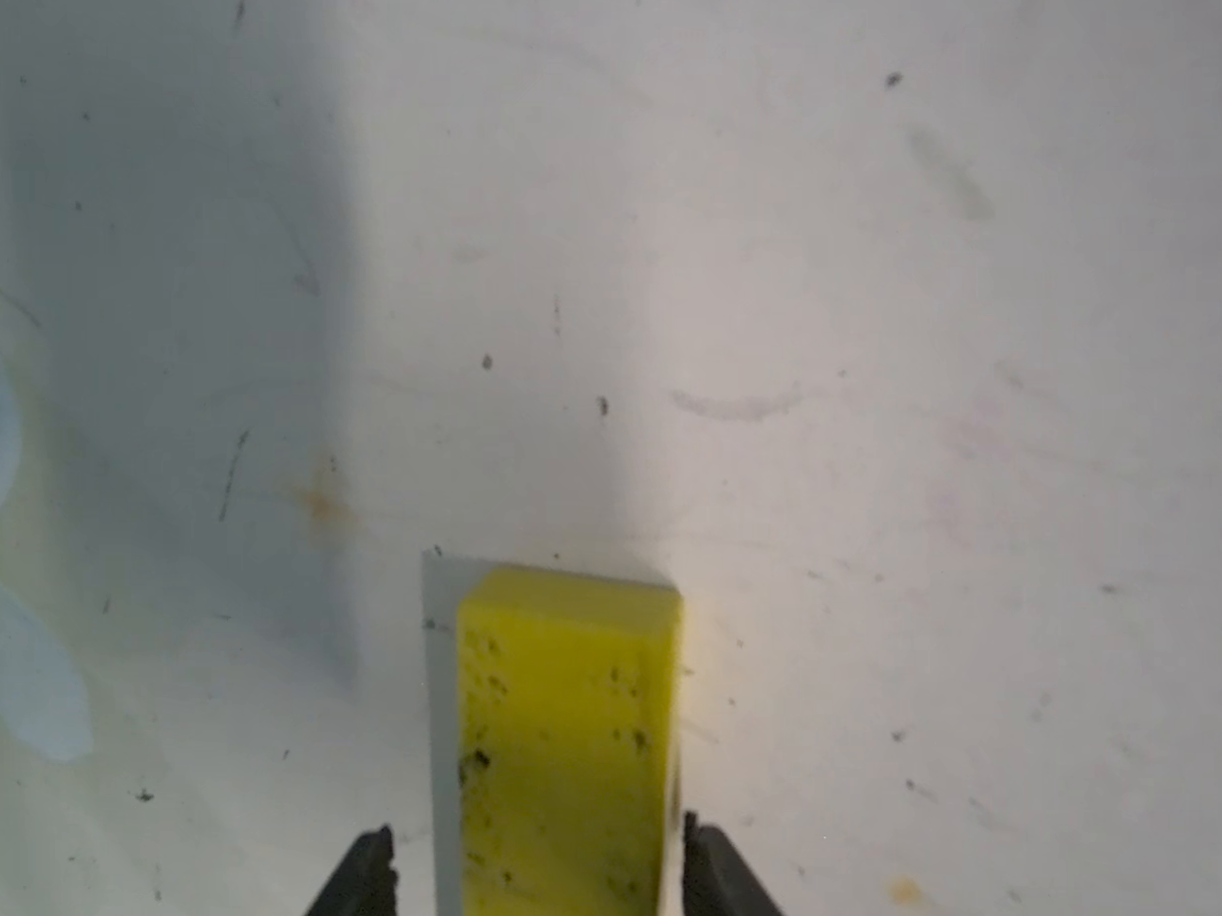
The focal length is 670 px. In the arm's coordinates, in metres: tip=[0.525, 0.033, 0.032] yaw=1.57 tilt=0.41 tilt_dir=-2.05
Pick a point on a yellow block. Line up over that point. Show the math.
Yellow block: pixel (567, 733)
Going straight down, the gripper lands at: (528, 857)
Error right in the image: about 0.005 m
Error up in the image: about 0.022 m
Image right, in the arm's axes = (cos(yaw), sin(yaw)) = (cos(1.57), sin(1.57)) = (0.001, 1.000)
Image up, in the arm's axes = (-sin(yaw), cos(yaw)) = (-1.000, 0.001)
Move = error right * image right + error up * image up = 0.005 * (0.001, 1.000) + 0.022 * (-1.000, 0.001) = (-0.022, 0.005) m
Target = tip + move = (0.525, 0.033) + (-0.022, 0.005) = (0.503, 0.038) m
Distance to move = sqrt((-0.022)^2 + 0.005^2) = 0.023 m
Already lined up (within 0.02 m)? 0.023 >= 0.02, so no
